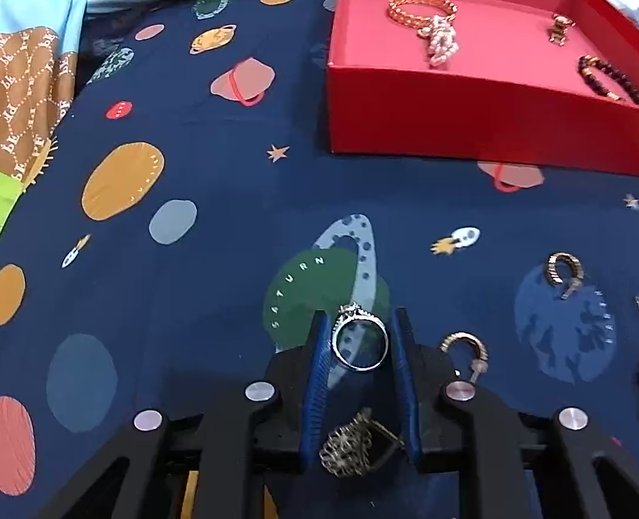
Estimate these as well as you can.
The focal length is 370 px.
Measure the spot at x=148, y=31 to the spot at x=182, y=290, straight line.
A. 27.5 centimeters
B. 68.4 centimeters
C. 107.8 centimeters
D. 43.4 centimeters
A.
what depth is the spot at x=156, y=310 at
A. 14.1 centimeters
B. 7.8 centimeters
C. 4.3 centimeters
A.
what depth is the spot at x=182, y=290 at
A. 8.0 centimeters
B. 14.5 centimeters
B.
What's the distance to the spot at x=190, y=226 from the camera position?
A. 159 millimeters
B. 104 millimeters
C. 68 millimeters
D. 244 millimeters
A.
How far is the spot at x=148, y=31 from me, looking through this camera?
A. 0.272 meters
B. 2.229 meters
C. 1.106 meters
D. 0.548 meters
A.
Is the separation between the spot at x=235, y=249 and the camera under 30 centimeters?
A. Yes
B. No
A.
